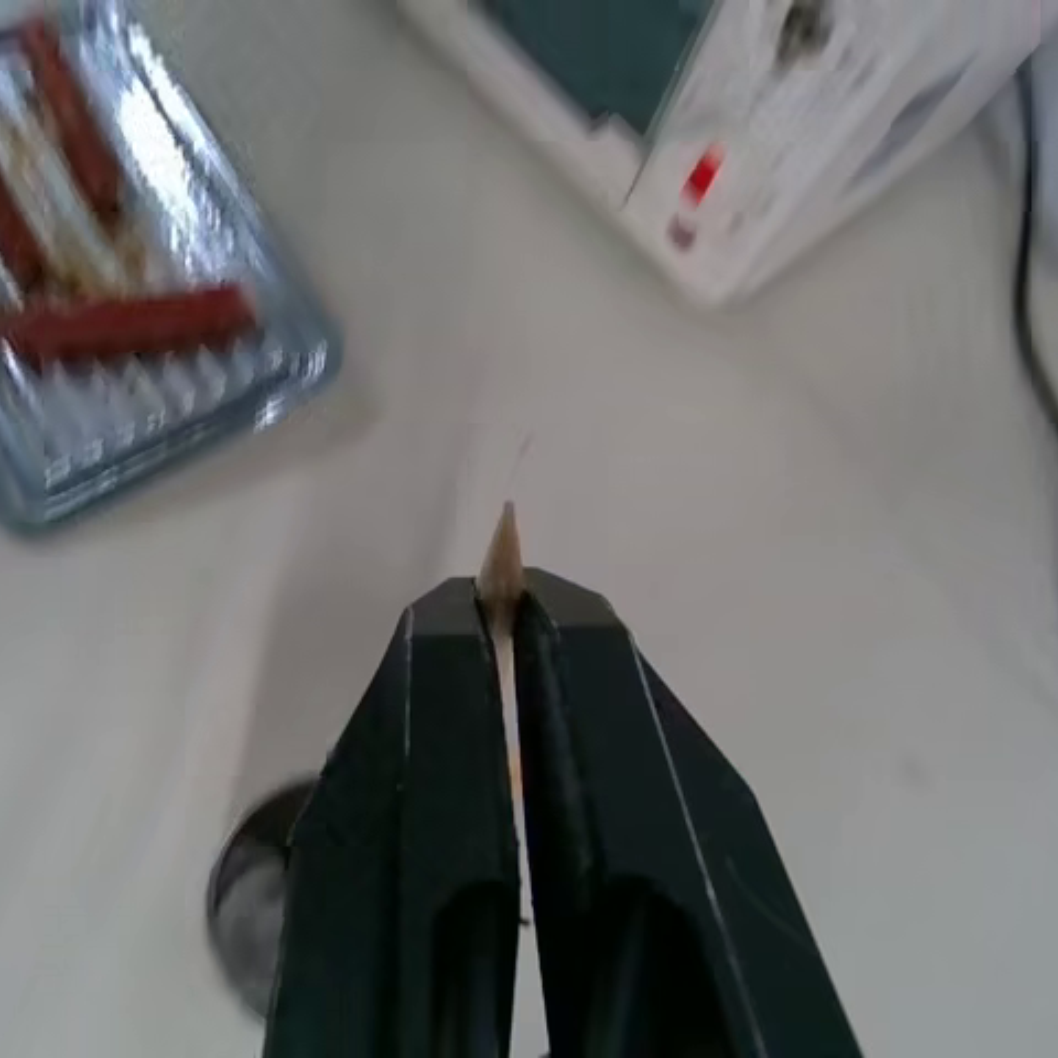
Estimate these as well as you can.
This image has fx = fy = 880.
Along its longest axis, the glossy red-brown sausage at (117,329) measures 8.7 centimeters.
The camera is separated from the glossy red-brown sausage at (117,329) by 32.0 centimeters.
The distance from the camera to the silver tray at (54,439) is 31.4 centimeters.
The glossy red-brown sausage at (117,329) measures 2.0 centimeters across.
